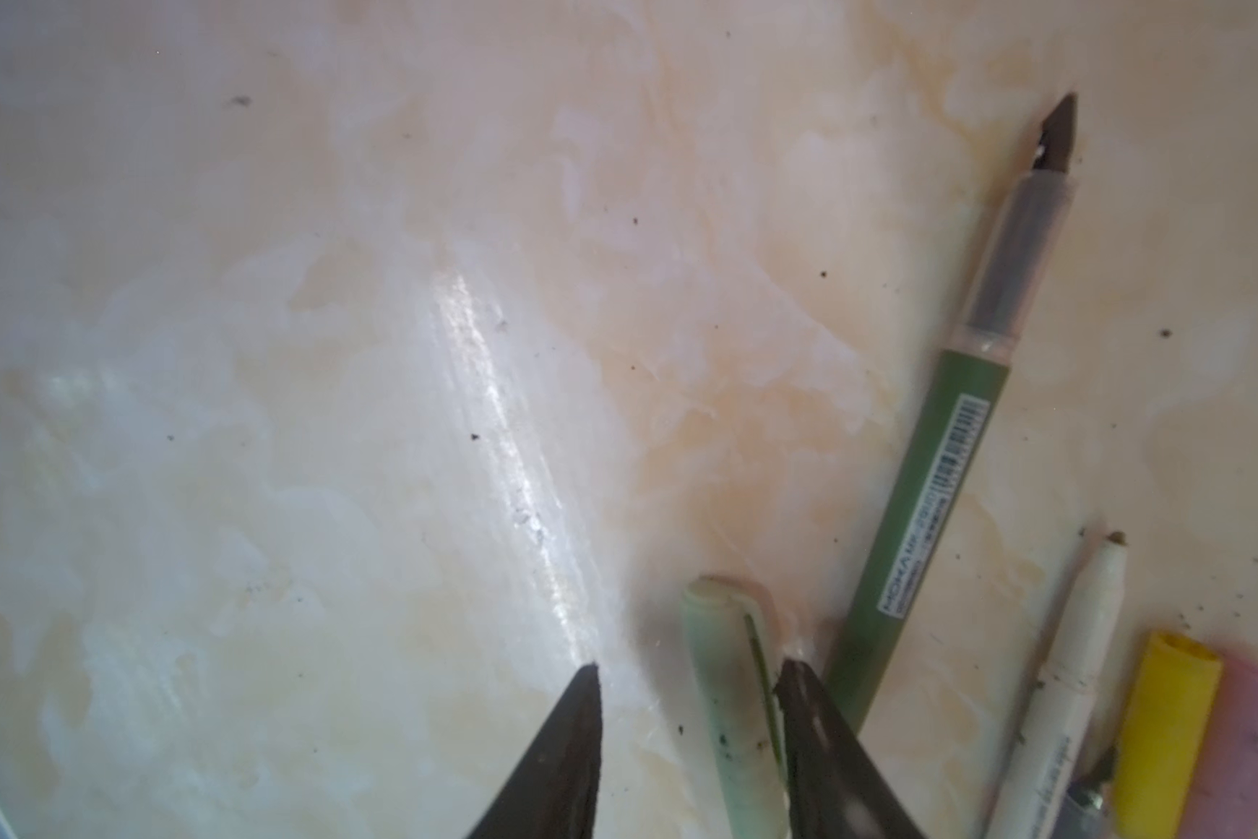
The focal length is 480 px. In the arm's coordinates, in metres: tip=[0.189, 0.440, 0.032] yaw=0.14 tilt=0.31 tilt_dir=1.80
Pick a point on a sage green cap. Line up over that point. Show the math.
Sage green cap: at (729, 698)
Going straight down, the gripper lands at: (686, 655)
Offset right in the picture: about 0.009 m
Offset up in the picture: about -0.006 m
Picture right, in the arm's axes = (cos(yaw), sin(yaw)) = (cos(0.14), sin(0.14)) = (0.990, 0.140)
Picture up, in the arm's axes = (-sin(yaw), cos(yaw)) = (-0.140, 0.990)
Move = offset right * picture right + offset up * picture up = 0.009 * (0.990, 0.140) + (-0.006) * (-0.140, 0.990) = (0.010, -0.005) m
Target = tip + move = (0.189, 0.440) + (0.010, -0.005) = (0.199, 0.435) m
Length of the move = sqrt(0.010^2 + (-0.005)^2) = 0.011 m
Lined up before moving (within 0.02 m)? 0.011 < 0.02, so yes
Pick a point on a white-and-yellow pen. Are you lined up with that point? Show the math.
White-and-yellow pen: at (1071, 660)
Going straight down, the gripper lands at: (686, 655)
Offset right in the picture: about 0.079 m
Offset up in the picture: about 0.002 m
Picture right, in the arm's axes = (cos(yaw), sin(yaw)) = (cos(0.14), sin(0.14)) = (0.990, 0.140)
Picture up, in the arm's axes = (-sin(yaw), cos(yaw)) = (-0.140, 0.990)
Move = offset right * picture right + offset up * picture up = 0.079 * (0.990, 0.140) + 0.002 * (-0.140, 0.990) = (0.078, 0.013) m
Target = tip + move = (0.189, 0.440) + (0.078, 0.013) = (0.267, 0.453) m
Length of the move = sqrt(0.078^2 + 0.013^2) = 0.079 m
Lined up (within 0.02 m)? 0.079 >= 0.02, so no
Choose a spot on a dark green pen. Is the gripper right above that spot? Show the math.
Dark green pen: at (944, 450)
Going straight down, the gripper lands at: (686, 655)
Offset right in the picture: about 0.048 m
Offset up in the picture: about 0.044 m
Picture right, in the arm's axes = (cos(yaw), sin(yaw)) = (cos(0.14), sin(0.14)) = (0.990, 0.140)
Picture up, in the arm's axes = (-sin(yaw), cos(yaw)) = (-0.140, 0.990)
Move = offset right * picture right + offset up * picture up = 0.048 * (0.990, 0.140) + 0.044 * (-0.140, 0.990) = (0.041, 0.050) m
Target = tip + move = (0.189, 0.440) + (0.041, 0.050) = (0.230, 0.490) m
Length of the move = sqrt(0.041^2 + 0.050^2) = 0.065 m
Lined up (within 0.02 m)? 0.065 >= 0.02, so no
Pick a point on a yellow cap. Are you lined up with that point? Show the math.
Yellow cap: at (1161, 736)
Going straight down, the gripper lands at: (686, 655)
Offset right in the picture: about 0.098 m
Offset up in the picture: about -0.013 m
Picture right, in the arm's axes = (cos(yaw), sin(yaw)) = (cos(0.14), sin(0.14)) = (0.990, 0.140)
Picture up, in the arm's axes = (-sin(yaw), cos(yaw)) = (-0.140, 0.990)
Move = offset right * picture right + offset up * picture up = 0.098 * (0.990, 0.140) + (-0.013) * (-0.140, 0.990) = (0.099, 0.001) m
Target = tip + move = (0.189, 0.440) + (0.099, 0.001) = (0.288, 0.441) m
Length of the move = sqrt(0.099^2 + 0.001^2) = 0.099 m
Lined up (within 0.02 m)? 0.099 >= 0.02, so no
